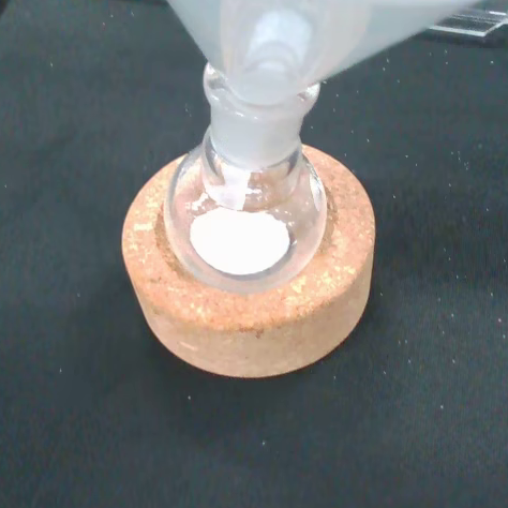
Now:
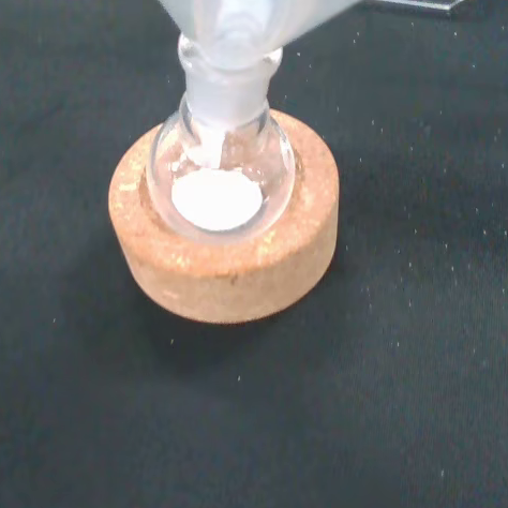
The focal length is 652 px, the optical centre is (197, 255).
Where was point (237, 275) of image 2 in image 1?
[263, 329]
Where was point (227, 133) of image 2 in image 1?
[254, 173]
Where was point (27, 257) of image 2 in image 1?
[33, 299]
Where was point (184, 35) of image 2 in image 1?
[211, 66]
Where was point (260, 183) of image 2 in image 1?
[288, 224]
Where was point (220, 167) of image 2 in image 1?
[244, 209]
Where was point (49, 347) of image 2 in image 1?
[55, 401]
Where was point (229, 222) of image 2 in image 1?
[253, 267]
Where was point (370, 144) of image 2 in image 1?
[404, 179]
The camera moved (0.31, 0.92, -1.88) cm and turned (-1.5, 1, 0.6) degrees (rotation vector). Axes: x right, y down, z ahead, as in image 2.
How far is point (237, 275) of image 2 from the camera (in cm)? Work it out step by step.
Same point in image 1: (263, 329)
Lens distortion: small
Corrected for the turn = (263, 329) rotated by (1.5, -1, -0.6) degrees = (252, 311)
Parallax in y = 311 - 275 = 36 px
Pixels from centre = 311 - 255 = 56 px
Depth = (focal length × move down - pixels from centre × move ahead) / parallax = (652 × 0.92 - 56 × (-1.88)) / 36 = (599.84 - (-105.28)) / 36 = 705.12 / 36 = 19.6 cm
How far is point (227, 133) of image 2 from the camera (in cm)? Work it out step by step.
Same point in image 1: (254, 173)
Lens distortion: small
Corrected for the turn = (254, 173) rotated by (1.5, -1, -0.6) degrees = (242, 155)
Parallax in y = 155 - 133 = 22 px
Pixels from centre = 155 - 255 = -100 px
Depth = (focal length × move down - pixels from centre × move ahead) / parallax = (652 × 0.92 - (-100) × (-1.88)) / 22 = (599.84 - 188) / 22 = 411.84 / 22 = 18.7 cm
